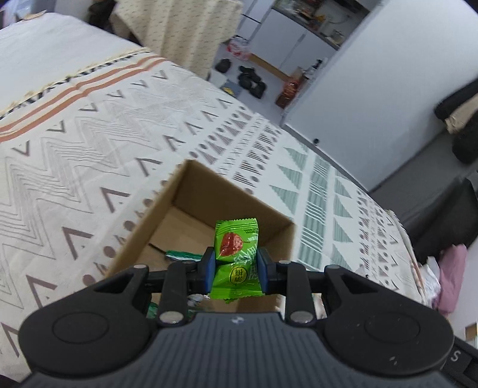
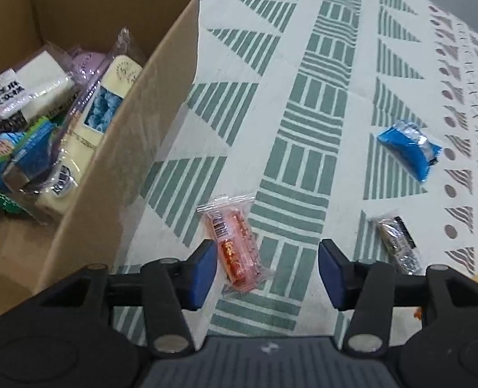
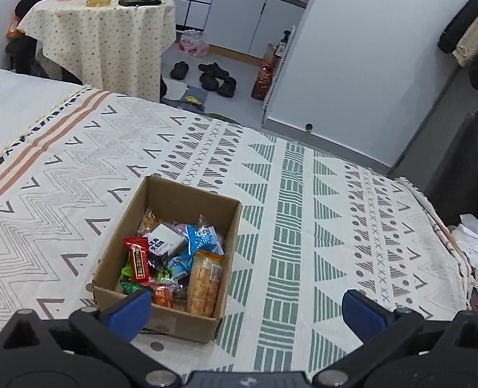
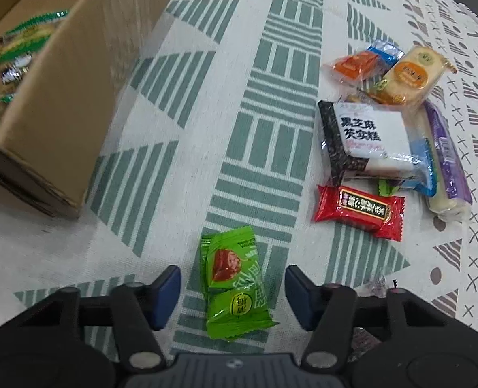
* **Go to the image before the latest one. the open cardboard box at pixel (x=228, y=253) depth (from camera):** 0.37 meters
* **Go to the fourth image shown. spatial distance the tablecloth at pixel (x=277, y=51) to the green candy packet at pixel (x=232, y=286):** 0.18 meters
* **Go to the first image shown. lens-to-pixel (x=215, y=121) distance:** 0.49 meters
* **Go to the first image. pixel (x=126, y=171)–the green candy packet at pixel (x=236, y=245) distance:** 0.24 meters
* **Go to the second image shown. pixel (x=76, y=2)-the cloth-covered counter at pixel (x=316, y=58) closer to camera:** Pixel (x=76, y=2)
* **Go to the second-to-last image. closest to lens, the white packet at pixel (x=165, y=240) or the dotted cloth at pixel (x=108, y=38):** The white packet
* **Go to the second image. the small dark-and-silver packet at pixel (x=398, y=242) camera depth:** 0.22 meters
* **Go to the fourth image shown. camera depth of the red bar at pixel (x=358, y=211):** 0.18 meters
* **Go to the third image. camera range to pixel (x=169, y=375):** 0.06 meters
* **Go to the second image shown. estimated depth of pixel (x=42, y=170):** 0.15 meters
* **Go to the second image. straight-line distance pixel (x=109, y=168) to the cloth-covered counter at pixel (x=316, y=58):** 0.25 meters
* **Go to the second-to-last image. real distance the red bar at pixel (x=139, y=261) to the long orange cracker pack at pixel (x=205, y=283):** 0.09 meters
